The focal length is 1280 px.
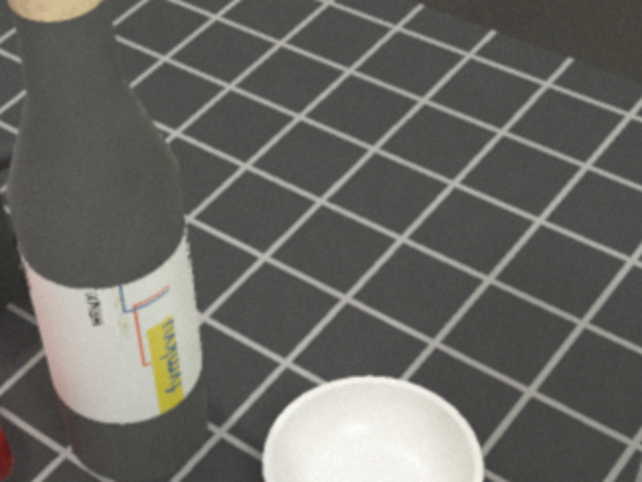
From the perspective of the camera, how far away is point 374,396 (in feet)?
1.70

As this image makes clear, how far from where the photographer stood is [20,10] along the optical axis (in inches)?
14.53

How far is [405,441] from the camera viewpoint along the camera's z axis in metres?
0.52

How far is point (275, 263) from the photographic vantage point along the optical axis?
595 mm

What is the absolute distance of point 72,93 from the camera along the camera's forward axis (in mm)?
387

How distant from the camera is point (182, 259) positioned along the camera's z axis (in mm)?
448

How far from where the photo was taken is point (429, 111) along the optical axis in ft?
2.20

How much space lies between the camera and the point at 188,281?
1.513ft
